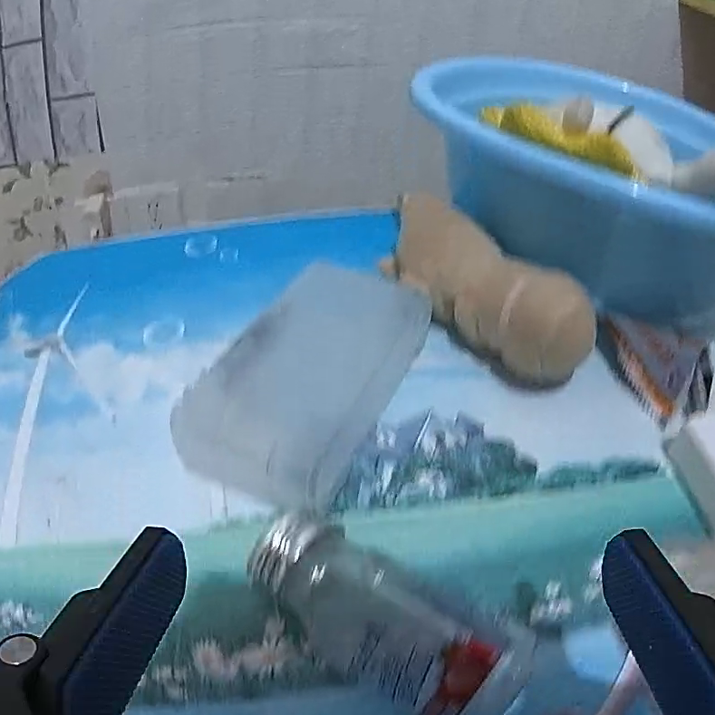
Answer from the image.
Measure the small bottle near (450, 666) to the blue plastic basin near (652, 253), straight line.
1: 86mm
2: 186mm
2
